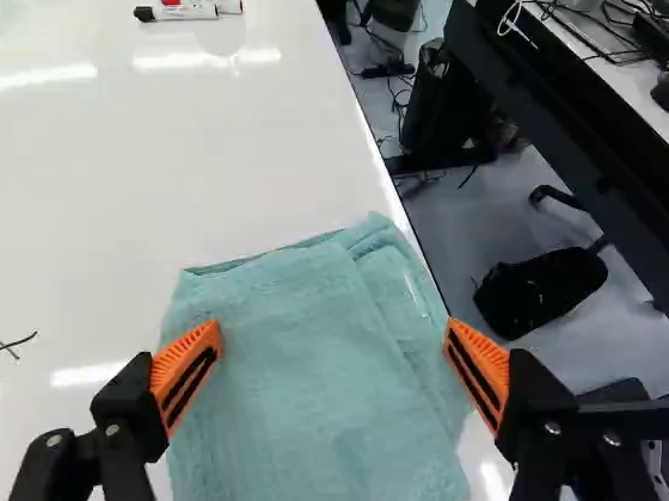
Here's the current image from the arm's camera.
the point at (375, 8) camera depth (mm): 1602
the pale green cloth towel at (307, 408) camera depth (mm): 156
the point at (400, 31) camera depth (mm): 1648
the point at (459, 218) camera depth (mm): 1271
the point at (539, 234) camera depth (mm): 1265
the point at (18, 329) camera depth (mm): 199
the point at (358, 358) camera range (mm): 168
